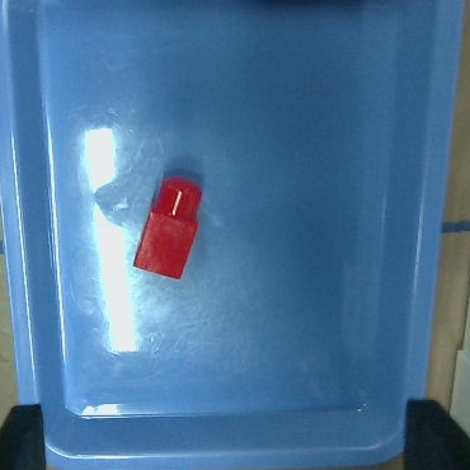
Query: How far do I shift left or right to line up with the red block at (167,239)? Report lengths in centimeters. Round it.
Result: left 2
Query: Tell me the distance from the viewpoint to the red block at (167,239). Report lengths in centimeters. Round it. Just the number.
Result: 35
